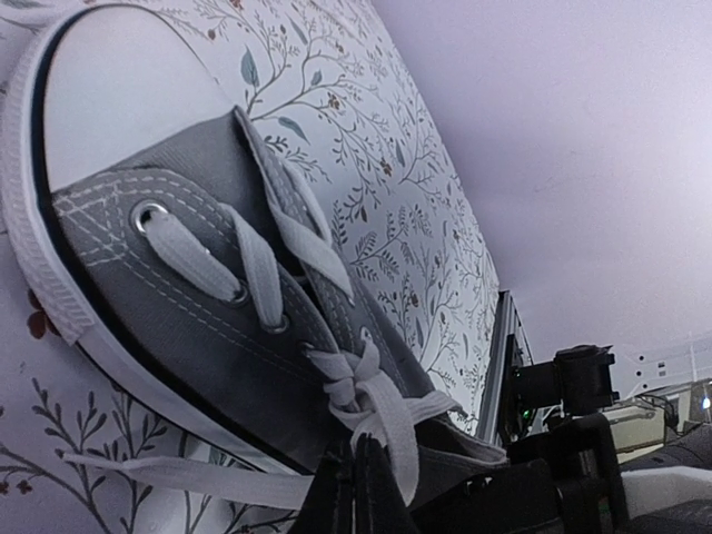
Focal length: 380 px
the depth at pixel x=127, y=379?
Approximately 3.4 inches.
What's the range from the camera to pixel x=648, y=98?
Approximately 16.6 inches.
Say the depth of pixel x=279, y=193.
Approximately 4.1 inches.
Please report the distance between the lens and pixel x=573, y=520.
Approximately 3.3 inches.
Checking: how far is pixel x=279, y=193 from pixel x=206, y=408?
Approximately 2.5 inches.
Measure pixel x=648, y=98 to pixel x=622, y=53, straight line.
Approximately 3.1 inches.
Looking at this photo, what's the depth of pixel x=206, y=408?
Approximately 3.7 inches.
